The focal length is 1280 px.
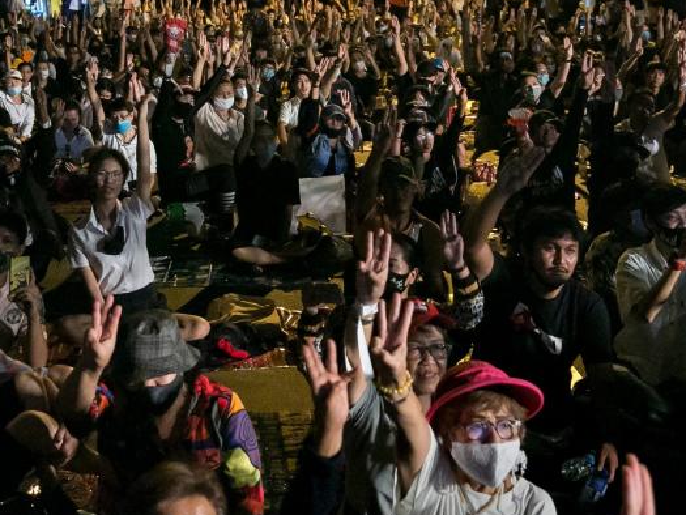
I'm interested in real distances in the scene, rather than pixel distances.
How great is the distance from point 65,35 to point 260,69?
358 inches

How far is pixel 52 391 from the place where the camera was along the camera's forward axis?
202 inches

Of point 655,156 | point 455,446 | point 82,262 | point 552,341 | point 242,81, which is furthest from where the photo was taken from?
point 242,81

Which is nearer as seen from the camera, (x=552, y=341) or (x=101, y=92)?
(x=552, y=341)

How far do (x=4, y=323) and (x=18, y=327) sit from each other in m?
0.10

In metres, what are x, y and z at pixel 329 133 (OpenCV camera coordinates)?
(-0.11, -1.08, 11.13)

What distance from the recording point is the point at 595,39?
19916 millimetres

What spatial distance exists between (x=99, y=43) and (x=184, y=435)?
1712 centimetres

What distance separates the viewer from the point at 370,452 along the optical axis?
3.85 m

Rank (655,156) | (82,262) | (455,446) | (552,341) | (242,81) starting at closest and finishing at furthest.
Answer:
(455,446) < (552,341) < (82,262) < (655,156) < (242,81)

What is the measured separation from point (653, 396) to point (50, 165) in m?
7.41

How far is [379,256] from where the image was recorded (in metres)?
4.40

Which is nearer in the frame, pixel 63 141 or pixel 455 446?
pixel 455 446

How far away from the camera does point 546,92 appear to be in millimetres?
11971

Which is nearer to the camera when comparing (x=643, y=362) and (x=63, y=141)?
(x=643, y=362)

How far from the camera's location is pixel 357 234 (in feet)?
25.2

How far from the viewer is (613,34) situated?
20.4 meters

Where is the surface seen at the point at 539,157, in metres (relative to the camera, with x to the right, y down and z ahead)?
(0.97, -0.49, 6.32)

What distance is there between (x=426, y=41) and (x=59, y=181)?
9.14 metres

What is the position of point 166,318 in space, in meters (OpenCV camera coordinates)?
(-0.62, 0.21, 4.51)

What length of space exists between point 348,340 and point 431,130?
6.27m

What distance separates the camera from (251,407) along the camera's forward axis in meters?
7.14

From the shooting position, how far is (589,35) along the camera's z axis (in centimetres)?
2091
